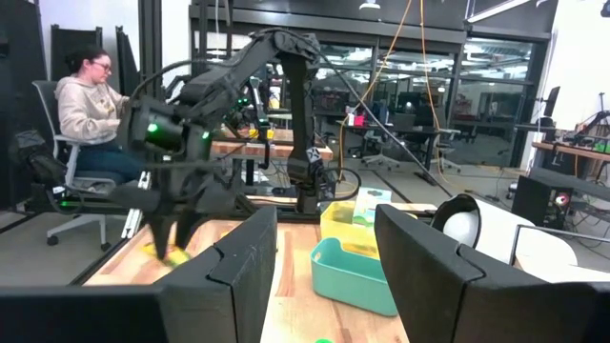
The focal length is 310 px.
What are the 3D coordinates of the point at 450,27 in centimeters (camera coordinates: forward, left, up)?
(379.1, -182.7, 175.0)

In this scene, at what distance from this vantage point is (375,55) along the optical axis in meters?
3.780

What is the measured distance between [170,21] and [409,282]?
3.558 meters

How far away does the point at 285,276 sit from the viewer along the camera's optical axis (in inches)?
20.60

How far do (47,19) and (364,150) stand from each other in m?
3.705

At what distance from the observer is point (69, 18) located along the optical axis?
2.634 metres

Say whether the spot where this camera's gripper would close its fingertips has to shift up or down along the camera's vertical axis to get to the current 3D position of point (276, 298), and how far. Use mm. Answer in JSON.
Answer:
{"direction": "down", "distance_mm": 176}

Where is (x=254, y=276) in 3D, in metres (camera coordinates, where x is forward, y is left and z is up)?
(0.073, 0.011, -0.025)

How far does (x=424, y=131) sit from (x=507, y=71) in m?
1.374

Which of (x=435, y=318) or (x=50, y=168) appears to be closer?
(x=435, y=318)

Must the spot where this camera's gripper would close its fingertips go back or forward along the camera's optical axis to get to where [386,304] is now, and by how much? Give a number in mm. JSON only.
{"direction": "forward", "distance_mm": 322}

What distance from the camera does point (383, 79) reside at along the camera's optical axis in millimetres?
3921

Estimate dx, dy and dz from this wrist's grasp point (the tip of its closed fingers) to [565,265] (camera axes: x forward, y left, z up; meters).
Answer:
(0.219, -0.272, -0.085)

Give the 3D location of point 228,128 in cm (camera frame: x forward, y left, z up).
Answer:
(191.7, 45.8, 25.2)

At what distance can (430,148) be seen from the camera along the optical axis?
158.21 inches

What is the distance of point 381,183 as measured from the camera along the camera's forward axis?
3.650 meters

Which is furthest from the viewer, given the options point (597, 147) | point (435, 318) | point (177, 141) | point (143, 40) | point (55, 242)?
point (597, 147)

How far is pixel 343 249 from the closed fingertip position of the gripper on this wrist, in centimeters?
45.5

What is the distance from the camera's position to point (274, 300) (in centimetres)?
46.0

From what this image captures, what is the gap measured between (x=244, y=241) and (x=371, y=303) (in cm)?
41.9

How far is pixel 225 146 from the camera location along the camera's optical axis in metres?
1.700

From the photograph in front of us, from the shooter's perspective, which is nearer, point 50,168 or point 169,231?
point 169,231

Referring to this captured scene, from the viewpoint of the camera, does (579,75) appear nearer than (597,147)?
No

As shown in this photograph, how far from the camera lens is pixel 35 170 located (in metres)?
0.662

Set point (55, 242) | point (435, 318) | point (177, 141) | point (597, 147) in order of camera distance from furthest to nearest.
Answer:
point (597, 147) > point (55, 242) > point (177, 141) > point (435, 318)

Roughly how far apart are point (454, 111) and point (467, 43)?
0.885m

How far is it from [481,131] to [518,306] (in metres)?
4.790
